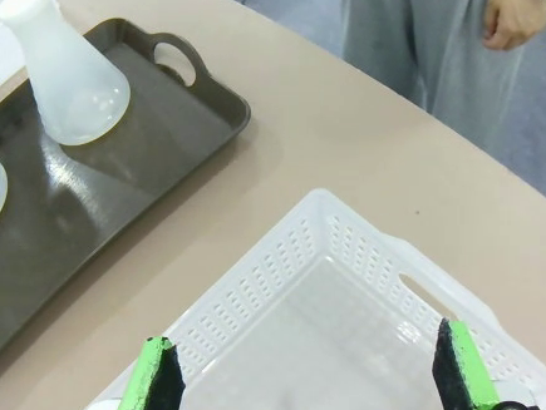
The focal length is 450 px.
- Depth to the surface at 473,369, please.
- 104 mm
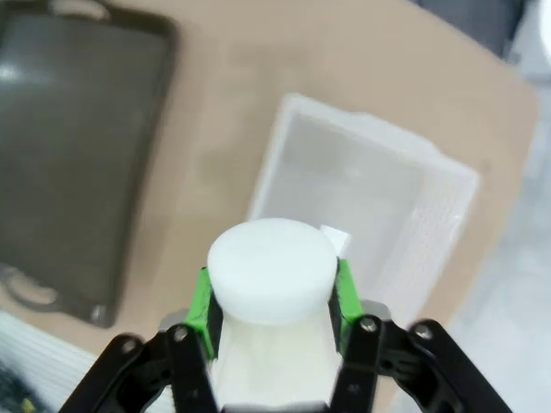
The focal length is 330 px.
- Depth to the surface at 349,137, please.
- 360 mm
